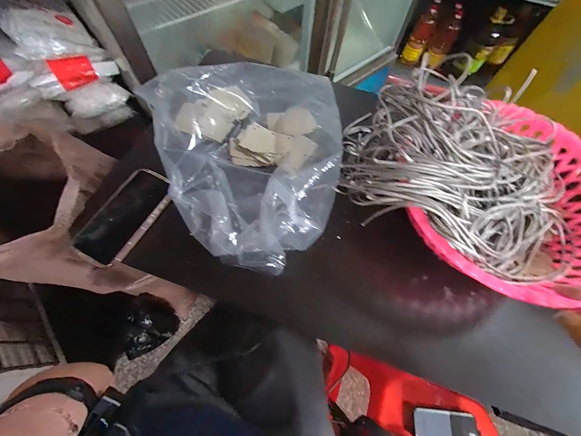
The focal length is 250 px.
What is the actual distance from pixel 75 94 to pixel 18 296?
1.819 ft

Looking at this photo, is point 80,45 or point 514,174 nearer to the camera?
point 514,174

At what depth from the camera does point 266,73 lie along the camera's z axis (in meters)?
0.51

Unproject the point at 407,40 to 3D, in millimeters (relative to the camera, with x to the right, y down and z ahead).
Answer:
(728, -1099, 1526)

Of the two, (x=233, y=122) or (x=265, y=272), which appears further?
(x=233, y=122)

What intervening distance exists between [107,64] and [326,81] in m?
0.59

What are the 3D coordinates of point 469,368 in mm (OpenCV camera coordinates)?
(292, 245, 403)

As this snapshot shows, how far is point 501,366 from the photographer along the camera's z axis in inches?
15.05

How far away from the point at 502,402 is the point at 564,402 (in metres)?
0.07

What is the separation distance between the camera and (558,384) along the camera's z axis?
0.34m

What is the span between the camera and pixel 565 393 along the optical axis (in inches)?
12.89

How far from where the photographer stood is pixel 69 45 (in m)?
0.57

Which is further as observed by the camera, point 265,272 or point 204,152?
point 204,152

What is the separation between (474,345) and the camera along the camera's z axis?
0.41 meters

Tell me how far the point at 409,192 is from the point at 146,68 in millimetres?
613

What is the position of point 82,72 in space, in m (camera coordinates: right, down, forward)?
(-0.546, -0.382, 0.646)

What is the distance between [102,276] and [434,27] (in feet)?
6.49

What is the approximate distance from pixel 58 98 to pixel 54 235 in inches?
21.67

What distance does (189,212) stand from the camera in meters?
0.37

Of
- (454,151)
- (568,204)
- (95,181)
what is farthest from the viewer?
(95,181)

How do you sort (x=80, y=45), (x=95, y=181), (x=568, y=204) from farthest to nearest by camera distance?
1. (x=80, y=45)
2. (x=95, y=181)
3. (x=568, y=204)

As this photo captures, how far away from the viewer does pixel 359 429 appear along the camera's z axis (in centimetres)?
55.4

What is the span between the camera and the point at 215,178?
1.244ft
